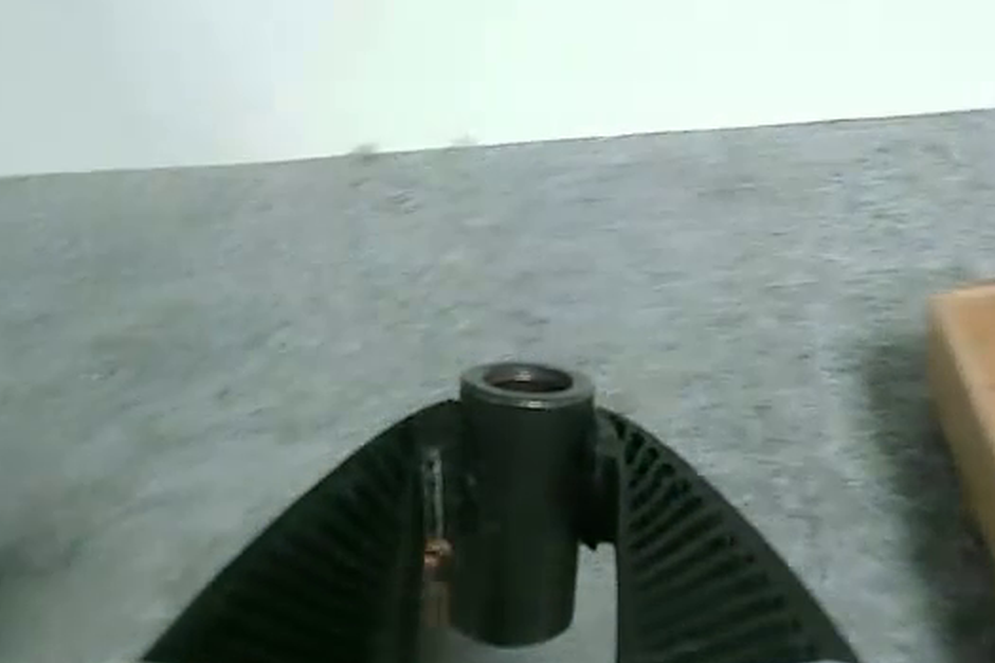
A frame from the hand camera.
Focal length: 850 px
For my lab report, what is the width of the dark cylindrical metal sleeve? Use cm.

roughly 1.5 cm

Need to know how long the dark cylindrical metal sleeve is before moving on. Use cm.

roughly 3.9 cm

the depth at the dark cylindrical metal sleeve? Use cm.

roughly 11.6 cm

